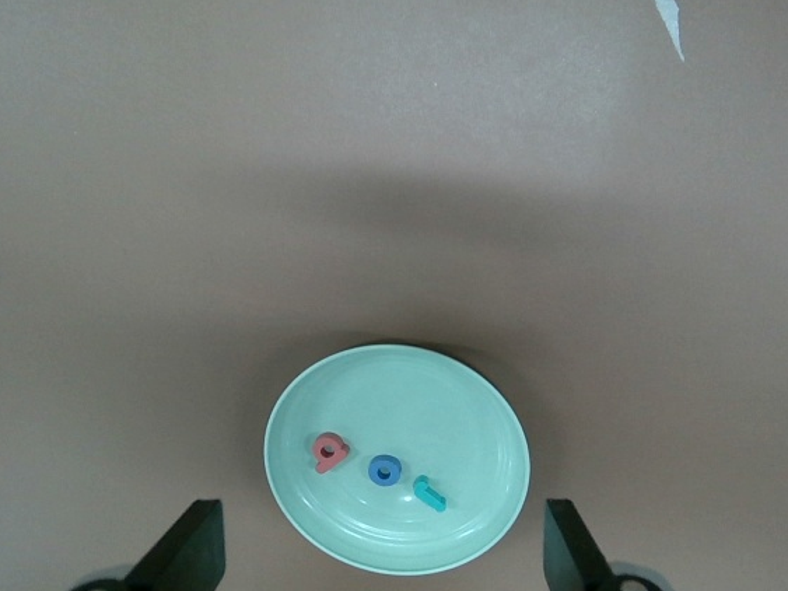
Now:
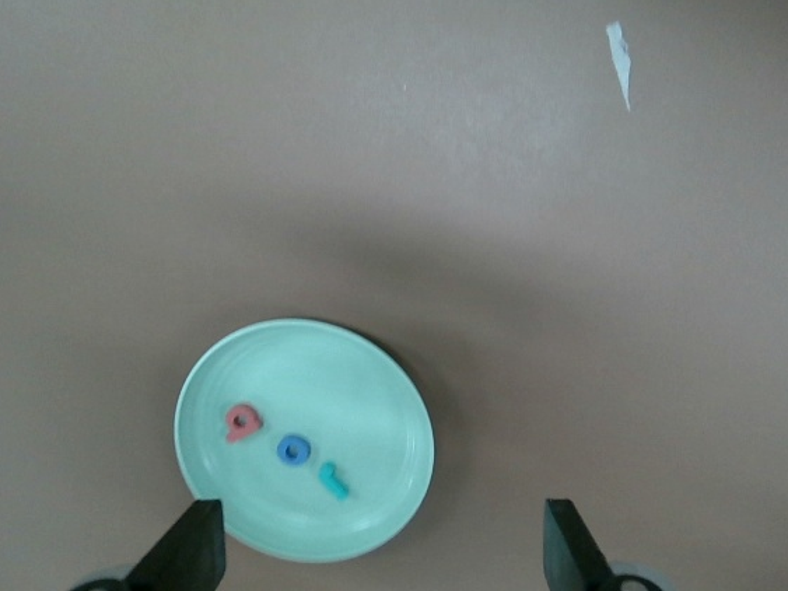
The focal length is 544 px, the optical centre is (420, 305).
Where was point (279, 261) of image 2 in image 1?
[337, 287]
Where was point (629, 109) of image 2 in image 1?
[683, 60]
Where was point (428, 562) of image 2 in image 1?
[537, 557]
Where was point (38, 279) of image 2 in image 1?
[107, 345]
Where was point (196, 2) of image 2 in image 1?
[205, 39]
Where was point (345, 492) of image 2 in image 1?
[442, 503]
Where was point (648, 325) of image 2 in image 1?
[736, 287]
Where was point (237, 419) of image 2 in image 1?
[324, 449]
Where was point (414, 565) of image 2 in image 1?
[524, 562]
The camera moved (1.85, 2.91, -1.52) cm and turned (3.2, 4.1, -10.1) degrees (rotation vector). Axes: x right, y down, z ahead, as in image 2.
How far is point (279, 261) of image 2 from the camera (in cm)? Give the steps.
Match in image 1: (337, 287)
Lens distortion: small
Without the rotation = (337, 287) rotated by (-3.2, -4.1, 10.1) degrees = (299, 299)
Parallax in y = 299 - 261 = 38 px
Pixels from centre = 299 - 305 = -6 px
Depth = (focal length · move down - pixels from centre · move ahead) / parallax = (544 · 2.91 - (-6) · (-1.52)) / 38 = (1583.04 - 9.12) / 38 = 1573.92 / 38 = 41.4 cm
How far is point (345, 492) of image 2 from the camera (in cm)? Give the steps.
Match in image 1: (442, 503)
Lens distortion: small
Without the rotation = (442, 503) rotated by (-3.2, -4.1, 10.1) degrees = (365, 536)
Parallax in y = 536 - 492 = 44 px
Pixels from centre = 536 - 305 = 231 px
Depth = (focal length · move down - pixels from centre · move ahead) / parallax = (544 · 2.91 - 231 · (-1.52)) / 44 = (1583.04 - (-351.12)) / 44 = 1934.16 / 44 = 44.0 cm
